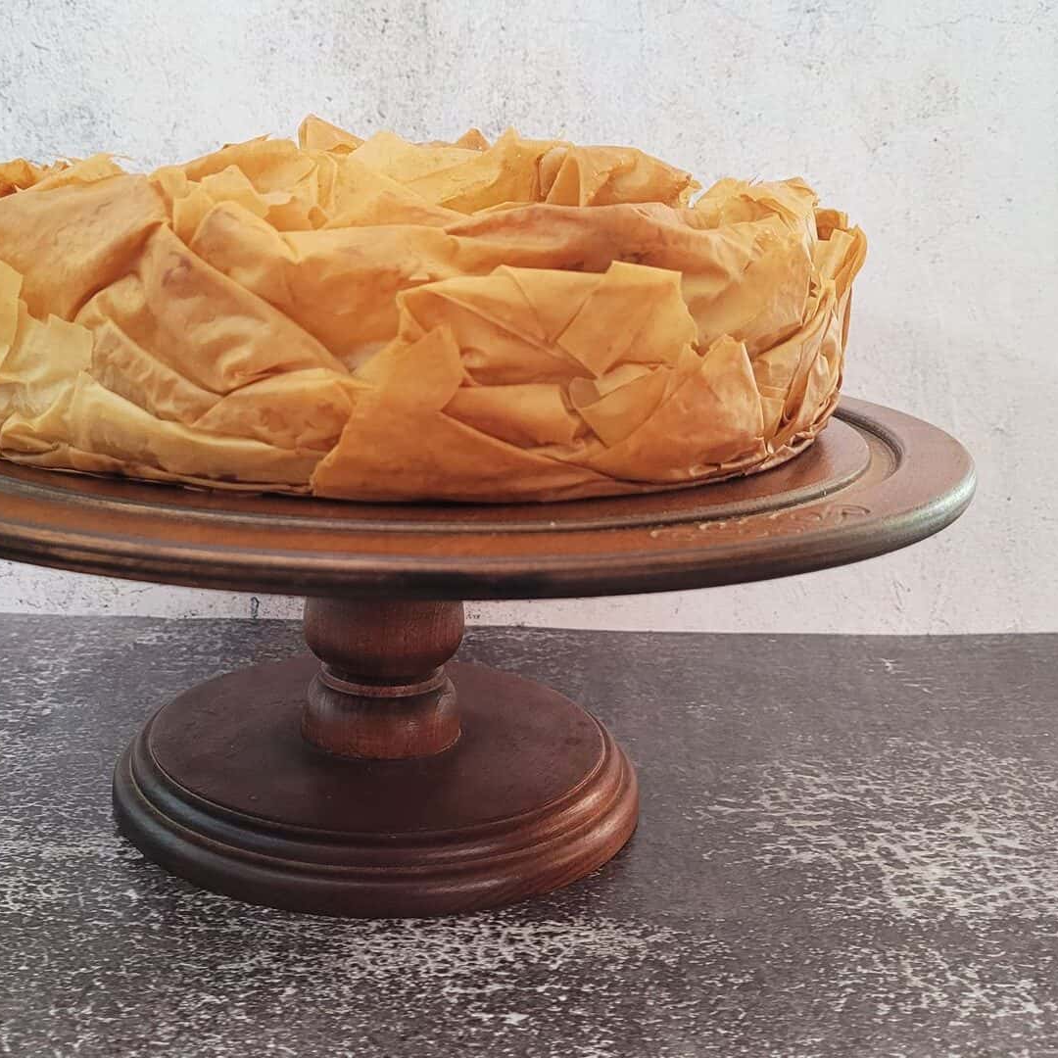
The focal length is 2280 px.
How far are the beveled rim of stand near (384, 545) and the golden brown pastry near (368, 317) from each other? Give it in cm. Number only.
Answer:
6.4
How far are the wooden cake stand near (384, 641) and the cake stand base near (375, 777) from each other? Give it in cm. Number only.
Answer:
4.0
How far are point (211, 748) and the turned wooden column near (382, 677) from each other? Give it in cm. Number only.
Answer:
5.9
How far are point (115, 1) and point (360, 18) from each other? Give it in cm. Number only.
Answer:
9.6
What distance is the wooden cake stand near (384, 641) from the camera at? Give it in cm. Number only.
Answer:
67.1
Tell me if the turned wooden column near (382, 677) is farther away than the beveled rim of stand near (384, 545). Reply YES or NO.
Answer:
YES
